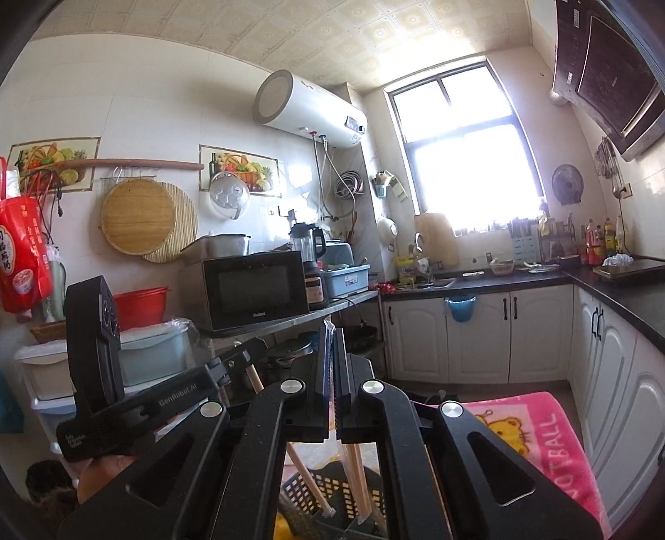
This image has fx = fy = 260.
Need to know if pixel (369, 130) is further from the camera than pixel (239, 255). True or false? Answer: True
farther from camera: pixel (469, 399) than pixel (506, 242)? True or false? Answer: False
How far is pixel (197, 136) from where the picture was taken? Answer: Approx. 115.4cm
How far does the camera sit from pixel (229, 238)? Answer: Approx. 90.9cm
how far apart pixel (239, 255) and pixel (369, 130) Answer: Approx. 189.5cm
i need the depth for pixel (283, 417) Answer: Approx. 7.0cm
